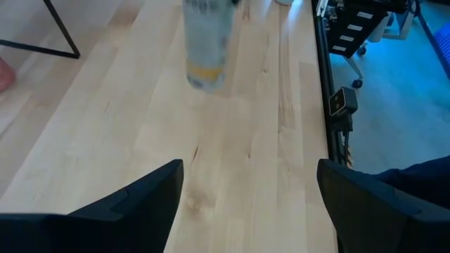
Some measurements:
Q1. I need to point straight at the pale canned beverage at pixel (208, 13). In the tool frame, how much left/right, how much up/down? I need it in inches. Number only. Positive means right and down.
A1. (-1.1, -3.4)

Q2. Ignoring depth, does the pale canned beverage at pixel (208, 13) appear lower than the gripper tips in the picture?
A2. no

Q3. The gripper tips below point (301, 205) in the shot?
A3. no

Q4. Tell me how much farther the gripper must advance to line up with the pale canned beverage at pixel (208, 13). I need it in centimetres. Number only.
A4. 15.2

